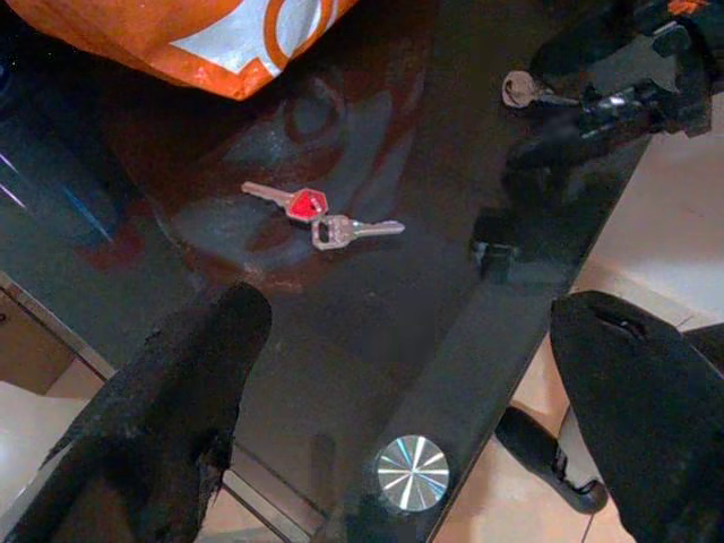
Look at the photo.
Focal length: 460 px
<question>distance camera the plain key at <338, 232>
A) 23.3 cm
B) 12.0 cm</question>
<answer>A</answer>
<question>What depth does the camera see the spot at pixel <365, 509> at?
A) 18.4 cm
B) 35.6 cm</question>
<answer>A</answer>
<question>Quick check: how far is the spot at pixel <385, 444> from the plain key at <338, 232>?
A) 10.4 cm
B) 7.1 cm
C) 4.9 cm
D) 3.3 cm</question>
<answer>A</answer>
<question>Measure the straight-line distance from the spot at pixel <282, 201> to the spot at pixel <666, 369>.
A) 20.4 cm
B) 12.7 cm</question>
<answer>A</answer>
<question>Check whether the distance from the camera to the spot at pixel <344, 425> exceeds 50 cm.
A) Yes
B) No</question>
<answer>B</answer>
